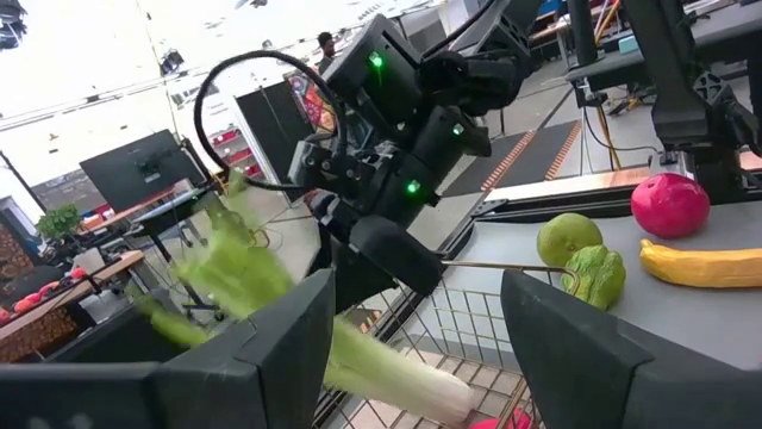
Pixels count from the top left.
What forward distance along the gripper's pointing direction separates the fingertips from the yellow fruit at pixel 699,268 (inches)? 10.2
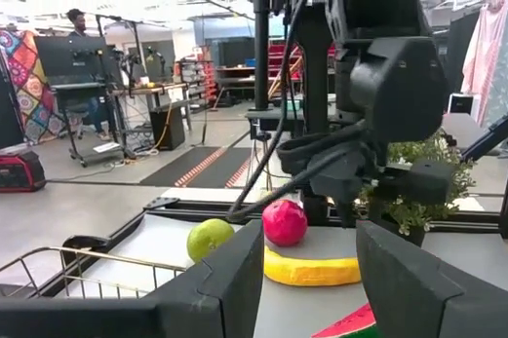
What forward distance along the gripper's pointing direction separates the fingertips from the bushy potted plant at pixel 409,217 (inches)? 11.4
